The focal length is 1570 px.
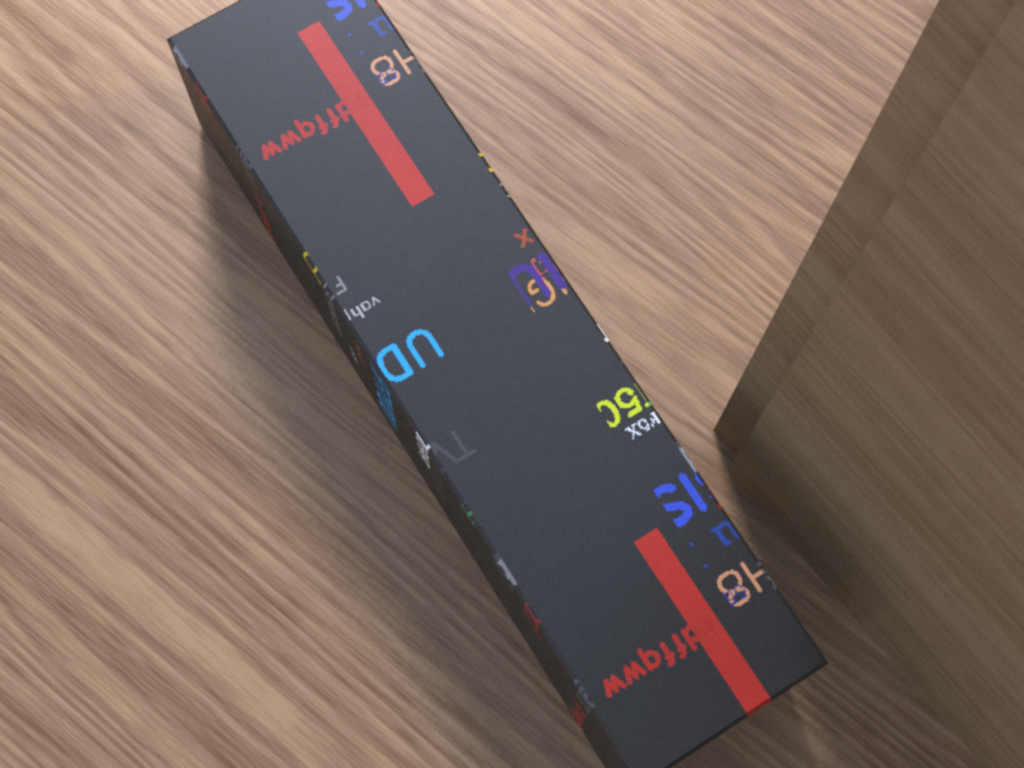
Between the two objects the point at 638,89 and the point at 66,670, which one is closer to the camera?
the point at 66,670

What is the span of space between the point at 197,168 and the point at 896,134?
0.667ft

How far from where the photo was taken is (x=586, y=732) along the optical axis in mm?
318

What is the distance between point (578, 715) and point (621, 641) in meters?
0.031

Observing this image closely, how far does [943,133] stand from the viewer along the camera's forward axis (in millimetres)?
182

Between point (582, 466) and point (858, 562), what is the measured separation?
5.8cm

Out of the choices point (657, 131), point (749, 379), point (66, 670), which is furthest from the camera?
point (657, 131)

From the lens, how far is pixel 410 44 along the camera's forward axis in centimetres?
37.0

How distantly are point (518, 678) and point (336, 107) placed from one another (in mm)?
124

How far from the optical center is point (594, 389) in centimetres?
30.4

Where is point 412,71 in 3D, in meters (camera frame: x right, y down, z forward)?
(-0.020, -0.064, 0.323)

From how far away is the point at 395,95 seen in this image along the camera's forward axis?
322 millimetres

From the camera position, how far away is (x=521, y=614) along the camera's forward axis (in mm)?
308

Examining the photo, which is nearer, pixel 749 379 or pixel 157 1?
pixel 749 379

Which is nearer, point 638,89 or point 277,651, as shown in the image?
point 277,651

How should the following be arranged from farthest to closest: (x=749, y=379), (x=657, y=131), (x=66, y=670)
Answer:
(x=657, y=131), (x=66, y=670), (x=749, y=379)

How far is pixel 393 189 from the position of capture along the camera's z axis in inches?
12.42

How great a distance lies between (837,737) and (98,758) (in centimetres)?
15.2

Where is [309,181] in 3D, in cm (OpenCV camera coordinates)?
(-4.1, -4.1, 31.6)

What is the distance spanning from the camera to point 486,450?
300 millimetres

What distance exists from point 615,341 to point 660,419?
1.97 inches

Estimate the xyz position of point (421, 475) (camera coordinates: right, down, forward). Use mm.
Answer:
(-20, 20, 339)

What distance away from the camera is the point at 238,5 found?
327 mm
